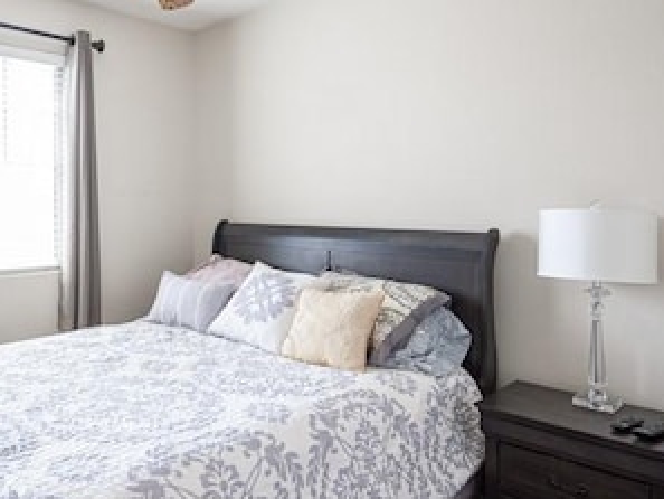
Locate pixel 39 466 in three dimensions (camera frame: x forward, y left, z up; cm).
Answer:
(143, 77, -57)

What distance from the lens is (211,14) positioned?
372 cm

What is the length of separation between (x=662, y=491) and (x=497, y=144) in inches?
57.4

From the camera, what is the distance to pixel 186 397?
2.05 metres

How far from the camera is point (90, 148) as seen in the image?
325 centimetres

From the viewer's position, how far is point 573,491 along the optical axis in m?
2.30

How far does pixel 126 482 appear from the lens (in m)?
1.39

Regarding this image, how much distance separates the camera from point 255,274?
3082 millimetres

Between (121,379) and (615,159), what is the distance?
2.16 m

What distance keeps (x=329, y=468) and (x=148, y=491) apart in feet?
2.18

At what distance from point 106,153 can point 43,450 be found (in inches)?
94.4

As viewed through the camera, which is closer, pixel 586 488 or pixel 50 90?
pixel 586 488

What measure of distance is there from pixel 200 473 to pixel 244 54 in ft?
9.69

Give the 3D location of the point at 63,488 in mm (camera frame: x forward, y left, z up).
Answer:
(1318, 646, -576)

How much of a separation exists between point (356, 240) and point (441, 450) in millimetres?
1152

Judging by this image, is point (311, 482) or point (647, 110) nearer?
point (311, 482)

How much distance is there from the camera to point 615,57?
2.61 m

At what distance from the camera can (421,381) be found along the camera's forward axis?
8.13 feet

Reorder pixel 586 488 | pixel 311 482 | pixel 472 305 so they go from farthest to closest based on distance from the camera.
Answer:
1. pixel 472 305
2. pixel 586 488
3. pixel 311 482

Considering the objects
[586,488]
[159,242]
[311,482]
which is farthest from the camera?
[159,242]

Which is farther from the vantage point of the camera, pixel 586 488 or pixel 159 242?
pixel 159 242

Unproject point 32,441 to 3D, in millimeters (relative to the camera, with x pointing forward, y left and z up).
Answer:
(1573, 874, -565)

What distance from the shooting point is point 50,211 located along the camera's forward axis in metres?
3.26
